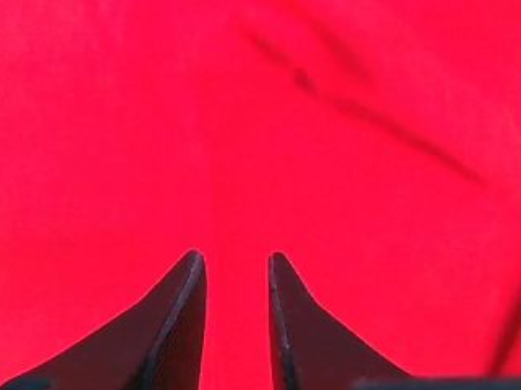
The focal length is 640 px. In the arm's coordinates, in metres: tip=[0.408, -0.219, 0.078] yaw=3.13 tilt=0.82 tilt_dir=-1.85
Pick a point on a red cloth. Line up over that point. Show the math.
Red cloth: at (434, 47)
Spot straight below the gripper: (193, 232)
Offset right in the image ≈ 0.083 m
Offset up in the image ≈ 0.060 m
Image right, in the arm's axes = (cos(yaw), sin(yaw)) = (cos(3.13), sin(3.13)) = (-1.000, 0.012)
Image up, in the arm's axes = (-sin(yaw), cos(yaw)) = (-0.012, -1.000)
Move = offset right * image right + offset up * image up = 0.083 * (-1.000, 0.012) + 0.060 * (-0.012, -1.000) = (-0.084, -0.059) m
Target = tip + move = (0.408, -0.219) + (-0.084, -0.059) = (0.324, -0.278) m
Length of the move = sqrt((-0.084)^2 + (-0.059)^2) = 0.103 m
Lined up before the move (within 0.02 m)? 0.103 >= 0.02, so no
